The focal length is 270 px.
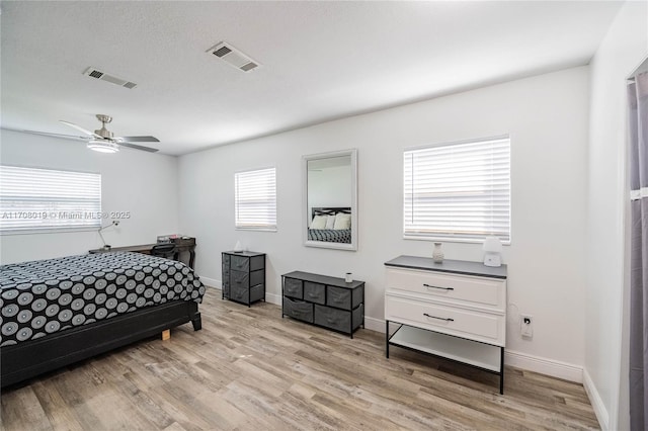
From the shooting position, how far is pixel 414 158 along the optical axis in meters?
2.93

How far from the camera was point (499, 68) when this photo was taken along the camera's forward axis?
221cm

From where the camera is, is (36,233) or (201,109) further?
(36,233)

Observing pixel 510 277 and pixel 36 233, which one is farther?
pixel 36 233

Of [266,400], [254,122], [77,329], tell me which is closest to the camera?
[266,400]

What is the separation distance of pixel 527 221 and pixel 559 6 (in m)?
1.57

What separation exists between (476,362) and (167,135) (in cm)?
480

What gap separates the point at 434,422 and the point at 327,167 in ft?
9.13

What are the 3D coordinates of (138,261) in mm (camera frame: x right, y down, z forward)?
(-2211, 548, 3170)

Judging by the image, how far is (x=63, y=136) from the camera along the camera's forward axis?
320 cm

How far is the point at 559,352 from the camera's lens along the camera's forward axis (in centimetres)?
227

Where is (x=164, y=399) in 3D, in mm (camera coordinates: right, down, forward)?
(-1204, 1388, 2012)

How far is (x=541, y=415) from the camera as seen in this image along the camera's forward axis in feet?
6.01

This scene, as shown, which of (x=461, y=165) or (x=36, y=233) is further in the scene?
(x=36, y=233)

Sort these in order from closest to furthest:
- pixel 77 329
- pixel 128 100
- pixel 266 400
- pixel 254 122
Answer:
pixel 266 400 < pixel 77 329 < pixel 128 100 < pixel 254 122

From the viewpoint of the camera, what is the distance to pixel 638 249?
4.53ft

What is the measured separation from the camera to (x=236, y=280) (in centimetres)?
416

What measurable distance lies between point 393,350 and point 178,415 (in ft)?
6.30

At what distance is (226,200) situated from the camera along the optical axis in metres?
4.82

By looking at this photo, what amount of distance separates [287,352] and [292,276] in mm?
997

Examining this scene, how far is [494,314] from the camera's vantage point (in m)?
2.07

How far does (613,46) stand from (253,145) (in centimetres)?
403

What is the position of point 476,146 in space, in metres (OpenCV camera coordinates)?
(1.49, -0.68, 2.60)
